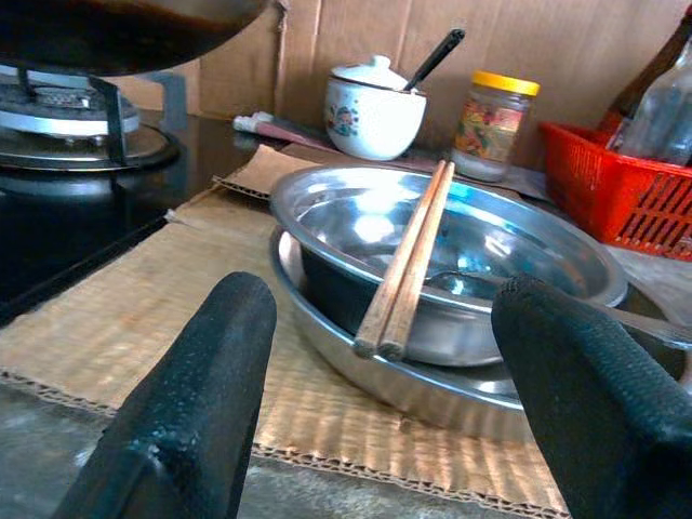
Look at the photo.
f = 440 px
<question>Which is closest to the camera between point (72, 346) and point (38, 124)?</question>
<answer>point (72, 346)</answer>
<question>Which is closest to the camera between point (670, 55) and point (467, 103)?</question>
<answer>point (670, 55)</answer>
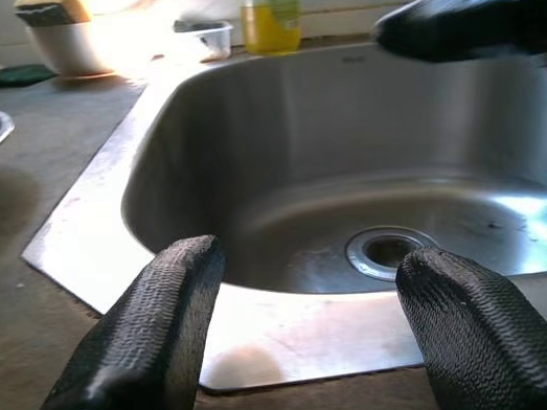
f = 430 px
<question>Which is closest to the camera between point (122, 356) and point (63, 275)?</question>
<answer>point (122, 356)</answer>
<question>Which is closest to the camera between point (26, 182) and point (227, 114)?</question>
<answer>point (26, 182)</answer>
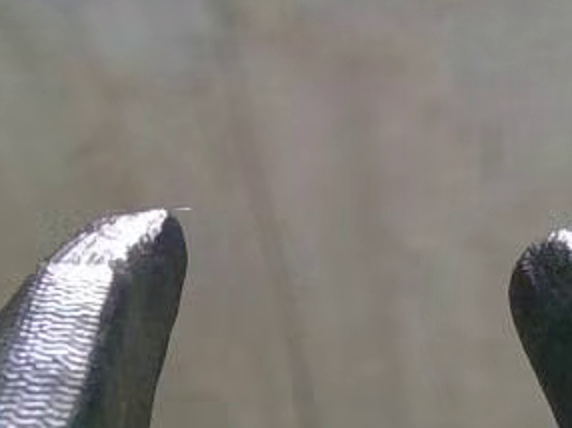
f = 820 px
<question>Which is closest to the camera between point (569, 291) and point (89, 351)?</question>
<answer>point (89, 351)</answer>
<question>Which is closest to the camera between point (525, 111) and point (555, 277)?</question>
<answer>point (555, 277)</answer>
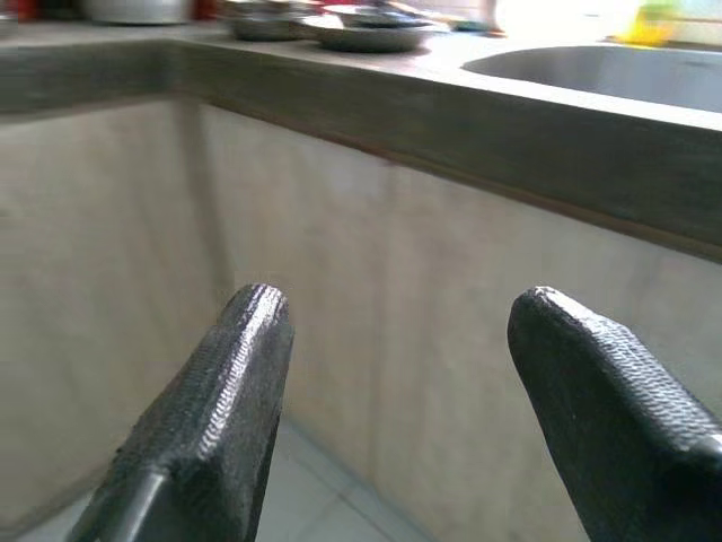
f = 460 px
<question>Which is closest to the camera between point (368, 433) and point (313, 427)?</question>
<answer>point (368, 433)</answer>
<question>Which is closest to the camera between point (615, 402) and point (615, 267)?</question>
<answer>point (615, 402)</answer>
